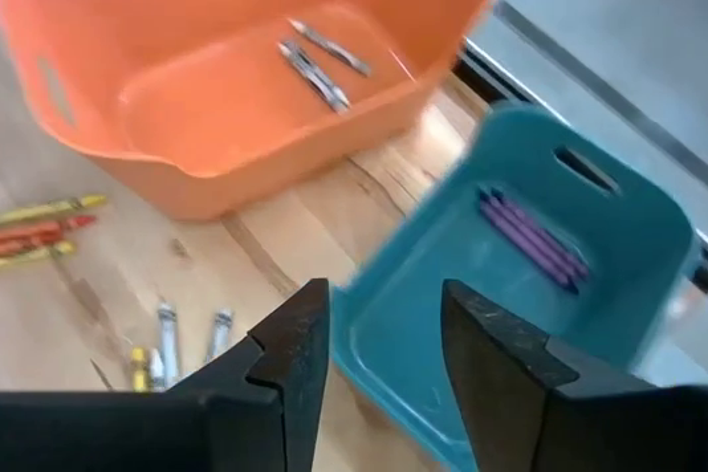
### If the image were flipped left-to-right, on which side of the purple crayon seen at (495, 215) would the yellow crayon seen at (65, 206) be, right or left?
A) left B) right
B

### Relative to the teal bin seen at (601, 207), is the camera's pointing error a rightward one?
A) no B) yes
A

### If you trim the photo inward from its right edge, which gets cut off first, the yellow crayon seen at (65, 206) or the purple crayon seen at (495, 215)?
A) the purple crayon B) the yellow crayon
A

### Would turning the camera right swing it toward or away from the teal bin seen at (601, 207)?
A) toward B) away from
A

